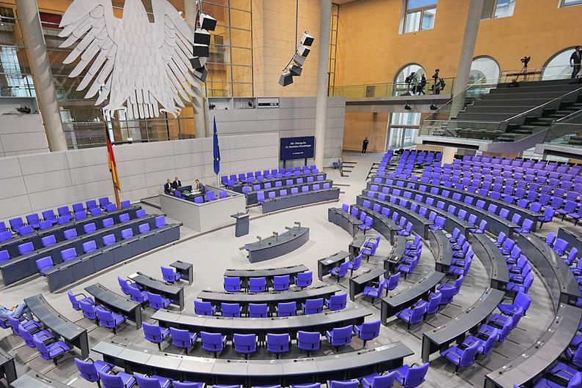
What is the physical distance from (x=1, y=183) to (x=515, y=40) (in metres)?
27.7

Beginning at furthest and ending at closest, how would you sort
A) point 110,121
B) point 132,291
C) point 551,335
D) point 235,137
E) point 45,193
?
1. point 235,137
2. point 110,121
3. point 45,193
4. point 132,291
5. point 551,335

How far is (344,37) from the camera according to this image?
27290 mm

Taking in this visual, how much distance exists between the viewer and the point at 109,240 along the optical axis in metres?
9.52

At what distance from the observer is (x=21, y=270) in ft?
26.4

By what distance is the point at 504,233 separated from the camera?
9909mm

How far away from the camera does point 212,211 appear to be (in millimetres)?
12113

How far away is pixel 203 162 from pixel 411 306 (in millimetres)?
12675

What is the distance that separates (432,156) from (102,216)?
19.4 metres

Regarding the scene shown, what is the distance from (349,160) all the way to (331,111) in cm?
495

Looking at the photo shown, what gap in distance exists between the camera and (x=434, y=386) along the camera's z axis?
566 centimetres

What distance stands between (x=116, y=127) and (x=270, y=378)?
46.0ft

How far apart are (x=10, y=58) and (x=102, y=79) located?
448cm

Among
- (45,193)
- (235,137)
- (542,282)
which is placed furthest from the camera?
(235,137)

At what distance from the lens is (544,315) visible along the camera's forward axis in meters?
7.50

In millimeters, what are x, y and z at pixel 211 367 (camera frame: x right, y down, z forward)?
(-1303, 2768, 4867)

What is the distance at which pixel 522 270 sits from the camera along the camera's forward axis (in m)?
8.23

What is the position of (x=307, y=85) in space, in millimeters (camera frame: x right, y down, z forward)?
(1106, -8379, 23573)

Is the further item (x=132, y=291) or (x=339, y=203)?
(x=339, y=203)

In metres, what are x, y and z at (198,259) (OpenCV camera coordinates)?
(-3.13, 2.14, 9.87)

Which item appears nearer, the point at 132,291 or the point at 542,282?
the point at 132,291

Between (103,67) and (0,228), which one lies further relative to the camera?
(103,67)

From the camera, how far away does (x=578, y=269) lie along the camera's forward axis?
27.1 ft
